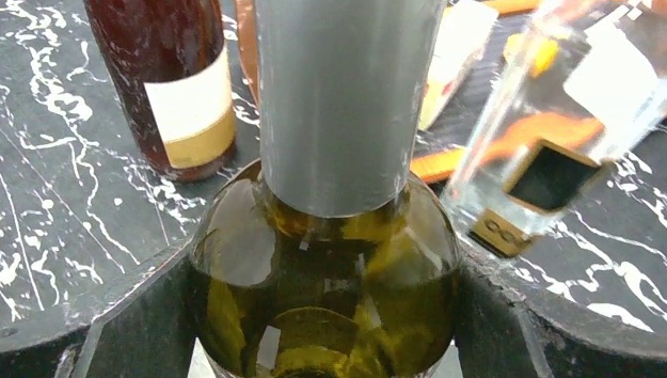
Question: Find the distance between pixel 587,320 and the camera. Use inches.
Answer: Around 3.2 in.

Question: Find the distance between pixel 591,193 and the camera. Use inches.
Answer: Around 15.1 in.

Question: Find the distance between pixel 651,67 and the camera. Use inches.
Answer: Around 6.8 in.

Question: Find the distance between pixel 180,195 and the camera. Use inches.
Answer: Around 13.6 in.

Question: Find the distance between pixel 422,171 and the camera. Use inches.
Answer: Around 13.8 in.

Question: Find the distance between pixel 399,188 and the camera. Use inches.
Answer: Around 3.6 in.

